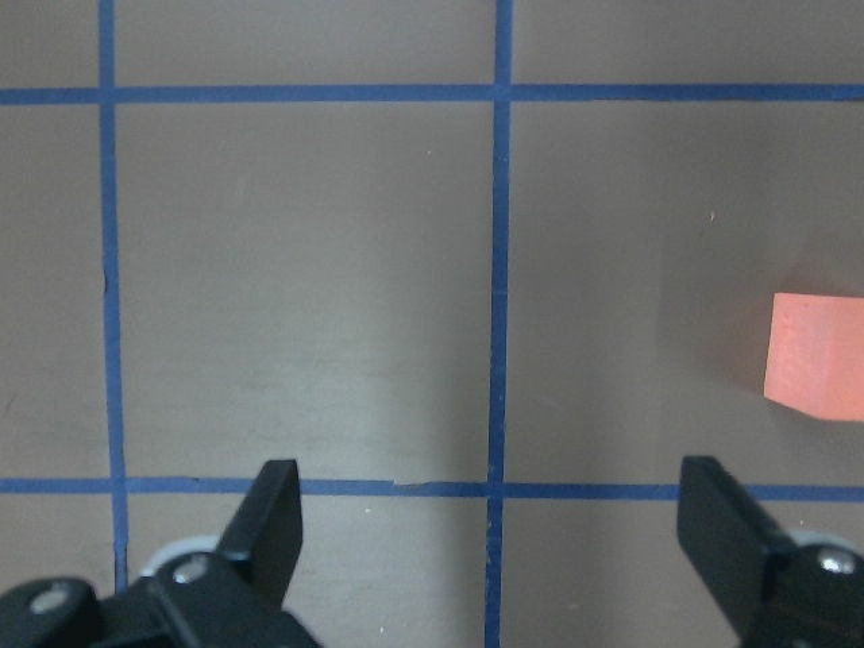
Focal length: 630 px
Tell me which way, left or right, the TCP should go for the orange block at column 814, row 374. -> right
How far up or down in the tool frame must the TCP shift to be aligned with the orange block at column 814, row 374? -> down by 0.025 m
